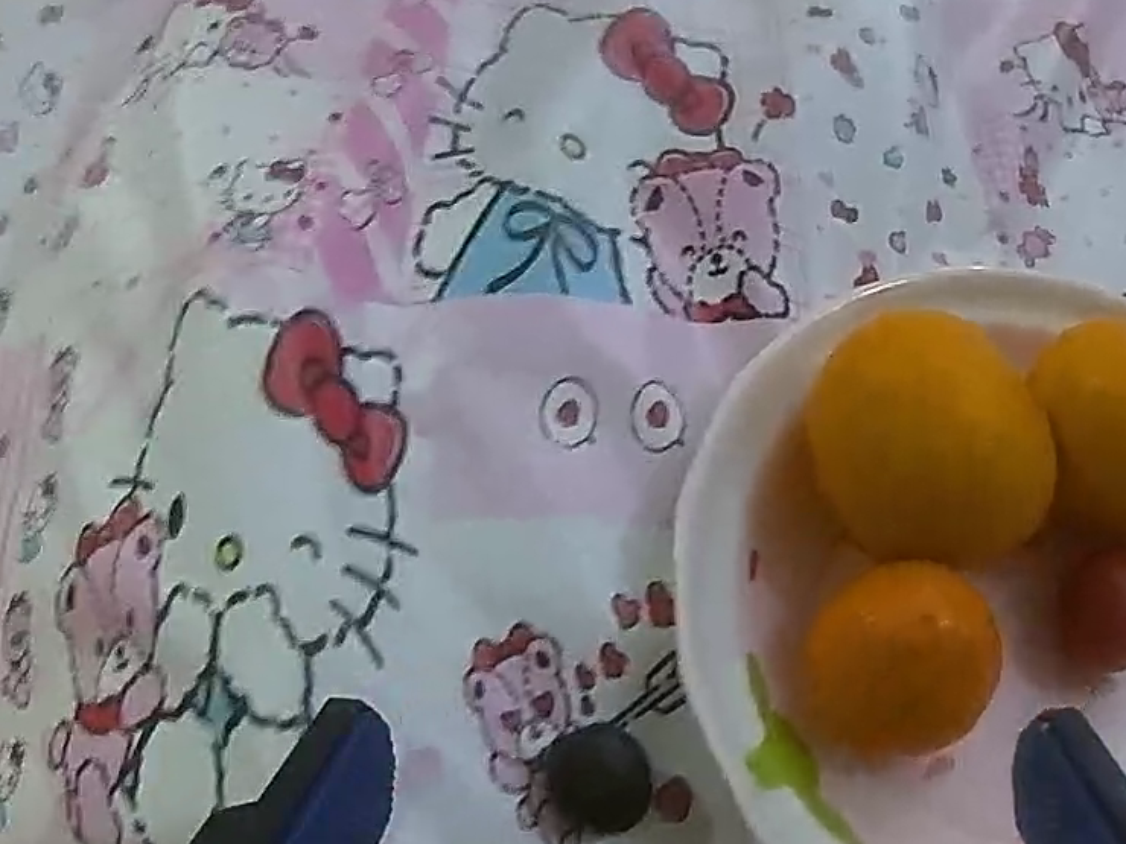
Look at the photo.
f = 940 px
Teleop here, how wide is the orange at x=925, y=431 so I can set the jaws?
About 5.3 centimetres, judging by the image.
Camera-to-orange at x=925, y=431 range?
About 19.8 centimetres from the camera.
